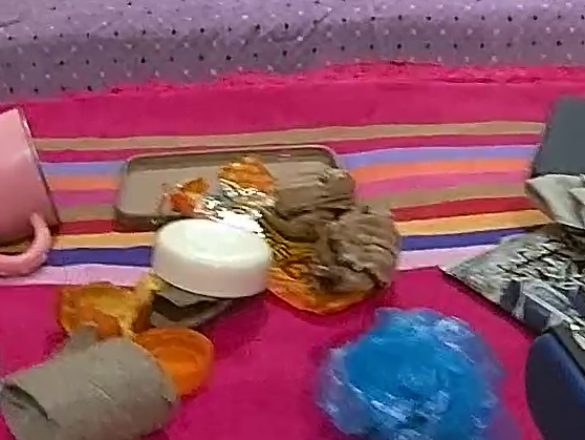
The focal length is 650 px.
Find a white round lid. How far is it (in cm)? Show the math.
Position in the image: (211, 257)
Edge pixels: (151, 263), (271, 256)
Size in pixels = √((271 - 151)² + (263 - 256)²) = 120 px
Actual size ≈ 5.9 cm
Distance from the camera = focal length · actual size / size in pixels = 650 · 5.9 / 120 = 32.0 cm
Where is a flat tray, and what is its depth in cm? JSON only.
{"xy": [152, 185], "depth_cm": 43.5}
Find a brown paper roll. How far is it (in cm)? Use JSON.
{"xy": [90, 404], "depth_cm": 22.1}
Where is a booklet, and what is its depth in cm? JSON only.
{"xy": [578, 297], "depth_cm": 29.3}
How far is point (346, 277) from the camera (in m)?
0.299
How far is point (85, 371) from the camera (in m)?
0.231
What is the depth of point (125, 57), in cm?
111.4
